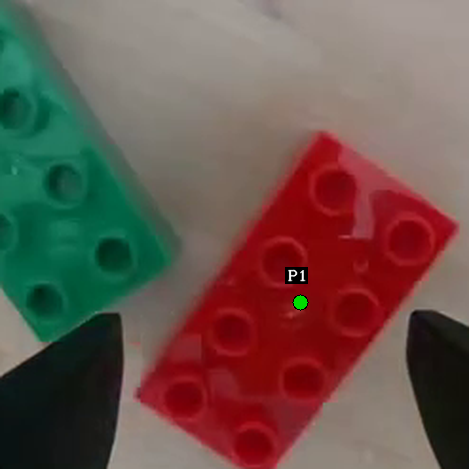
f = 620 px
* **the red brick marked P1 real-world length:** 6.1cm
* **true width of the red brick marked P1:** 3.0cm
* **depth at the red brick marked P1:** 11.3cm
